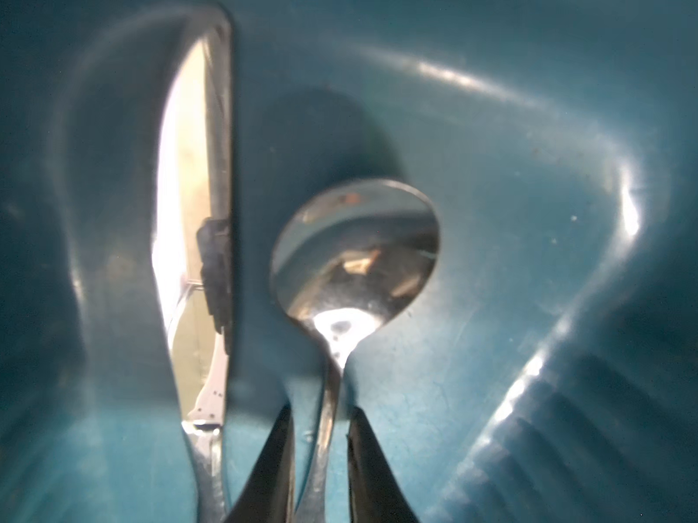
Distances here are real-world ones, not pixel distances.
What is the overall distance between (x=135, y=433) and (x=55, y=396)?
0.024 meters

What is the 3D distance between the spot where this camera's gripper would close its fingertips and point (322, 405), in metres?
0.012

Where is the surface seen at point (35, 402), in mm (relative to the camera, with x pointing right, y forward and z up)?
(-70, 61, -30)

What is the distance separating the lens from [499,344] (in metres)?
0.090

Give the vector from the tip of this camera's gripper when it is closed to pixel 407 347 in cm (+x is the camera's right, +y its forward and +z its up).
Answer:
(2.4, -1.0, 2.7)

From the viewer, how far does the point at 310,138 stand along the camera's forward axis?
0.182 feet

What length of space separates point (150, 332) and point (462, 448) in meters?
0.109

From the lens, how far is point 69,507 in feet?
0.255

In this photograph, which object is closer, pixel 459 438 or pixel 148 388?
pixel 148 388

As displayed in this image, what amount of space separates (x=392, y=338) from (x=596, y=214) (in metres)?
0.055

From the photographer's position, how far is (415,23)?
1.90 inches

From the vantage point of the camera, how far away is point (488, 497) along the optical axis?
114mm

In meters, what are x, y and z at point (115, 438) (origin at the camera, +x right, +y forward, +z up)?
(-0.067, 0.080, -0.047)

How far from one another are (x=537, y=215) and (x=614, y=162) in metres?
0.017

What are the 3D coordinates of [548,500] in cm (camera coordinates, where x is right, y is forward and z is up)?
(6.1, 9.8, -7.0)

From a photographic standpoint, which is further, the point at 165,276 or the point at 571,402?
the point at 571,402

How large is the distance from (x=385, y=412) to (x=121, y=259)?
83 millimetres

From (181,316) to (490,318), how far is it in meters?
0.080

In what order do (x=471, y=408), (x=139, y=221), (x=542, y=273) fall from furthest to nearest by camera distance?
(x=471, y=408) → (x=542, y=273) → (x=139, y=221)

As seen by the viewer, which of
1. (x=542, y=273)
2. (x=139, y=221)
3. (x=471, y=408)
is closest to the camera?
(x=139, y=221)

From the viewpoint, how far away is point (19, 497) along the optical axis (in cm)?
6.3

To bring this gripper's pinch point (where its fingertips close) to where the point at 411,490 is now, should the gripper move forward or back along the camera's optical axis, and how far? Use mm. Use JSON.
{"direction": "forward", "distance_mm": 23}

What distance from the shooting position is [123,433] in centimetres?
8.0

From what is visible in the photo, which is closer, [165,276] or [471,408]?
[165,276]

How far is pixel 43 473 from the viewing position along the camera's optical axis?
0.222ft

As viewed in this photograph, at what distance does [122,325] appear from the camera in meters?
0.065

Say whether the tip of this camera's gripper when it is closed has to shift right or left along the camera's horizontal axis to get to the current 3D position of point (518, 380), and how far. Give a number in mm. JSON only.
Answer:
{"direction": "right", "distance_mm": 62}
